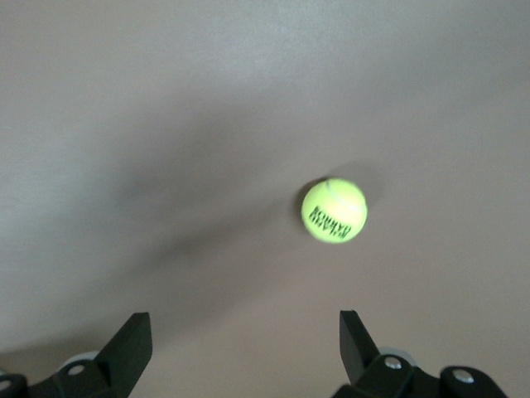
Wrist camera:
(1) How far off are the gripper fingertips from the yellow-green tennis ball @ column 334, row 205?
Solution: 7.1 in
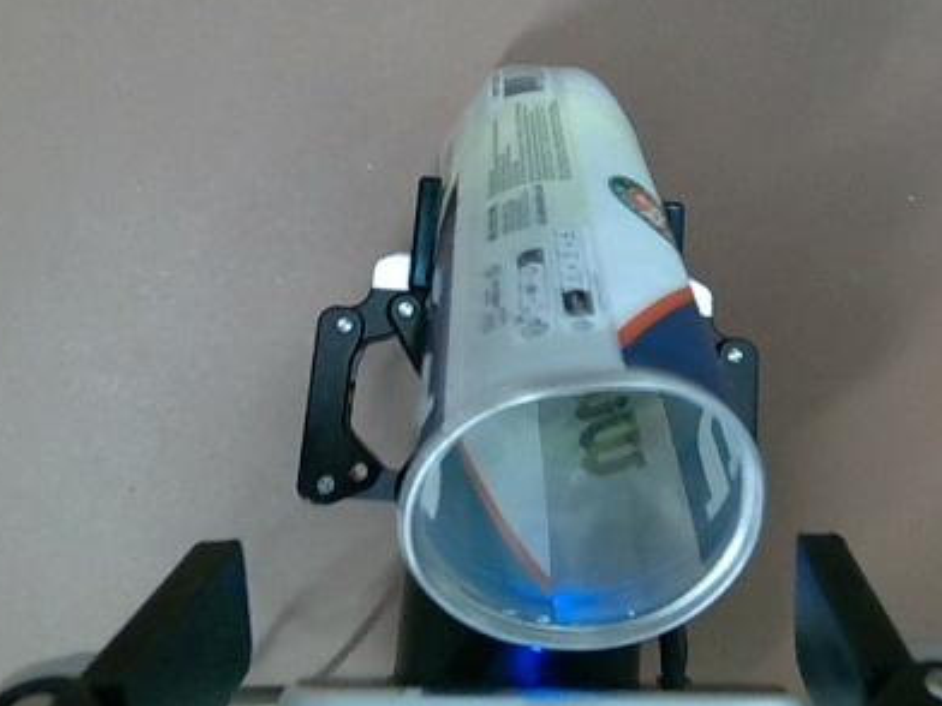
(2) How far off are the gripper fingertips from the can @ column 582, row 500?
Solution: 1.8 in
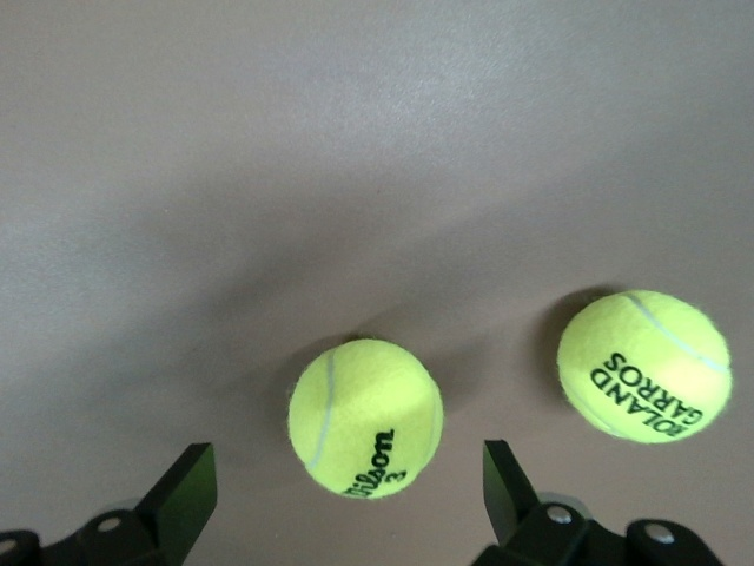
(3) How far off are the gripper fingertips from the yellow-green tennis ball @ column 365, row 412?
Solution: 0.7 in
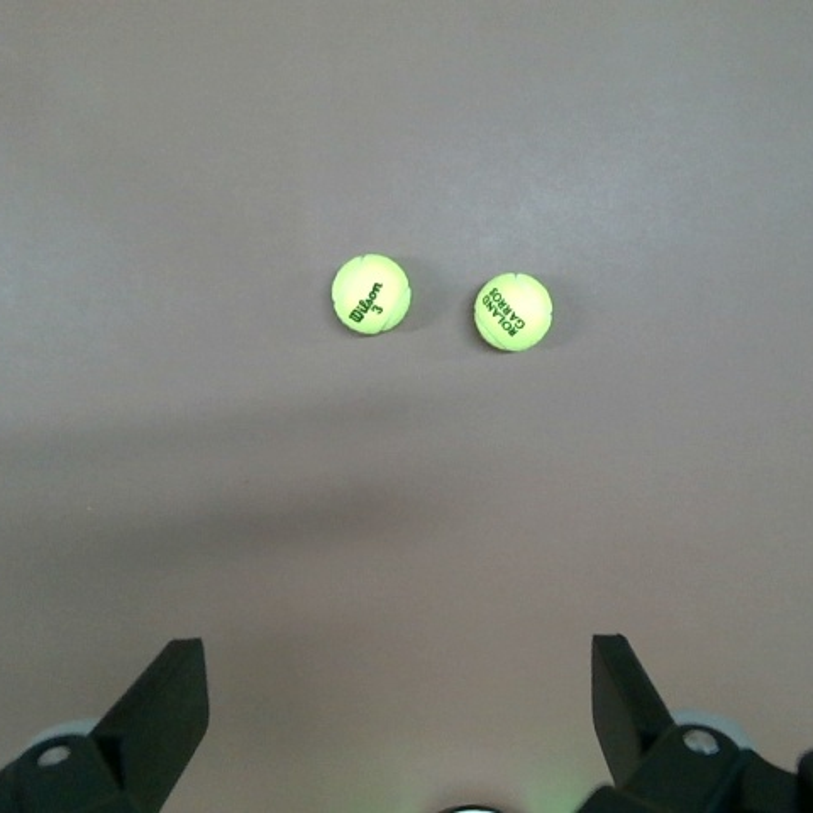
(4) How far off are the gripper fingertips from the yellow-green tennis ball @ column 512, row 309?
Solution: 16.5 in
